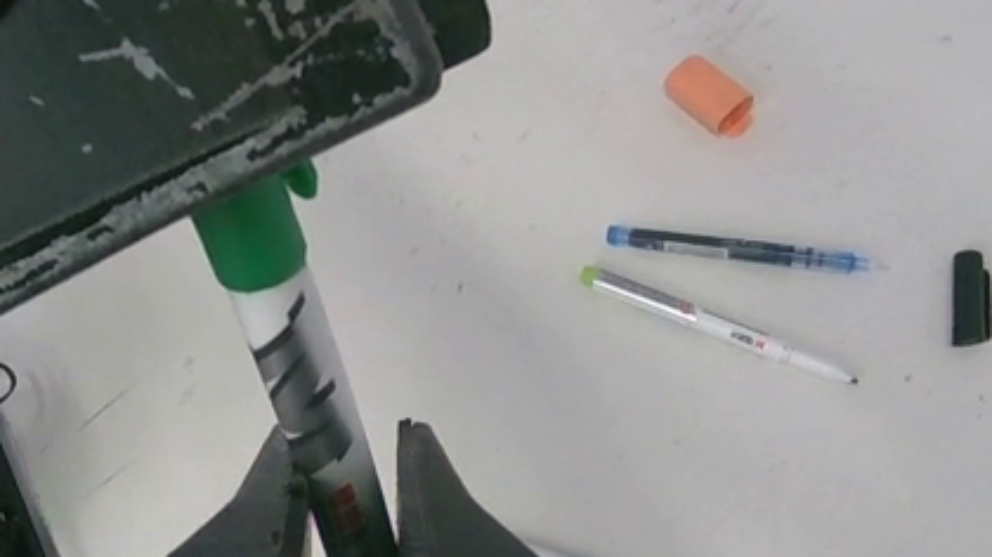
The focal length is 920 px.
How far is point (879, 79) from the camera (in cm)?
43.5
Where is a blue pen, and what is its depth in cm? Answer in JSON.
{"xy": [740, 251], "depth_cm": 42.6}
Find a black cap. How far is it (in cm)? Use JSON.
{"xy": [969, 296], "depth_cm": 38.0}
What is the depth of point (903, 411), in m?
0.383
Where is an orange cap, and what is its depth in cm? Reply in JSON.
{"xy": [709, 93], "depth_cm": 44.9}
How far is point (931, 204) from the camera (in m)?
0.407
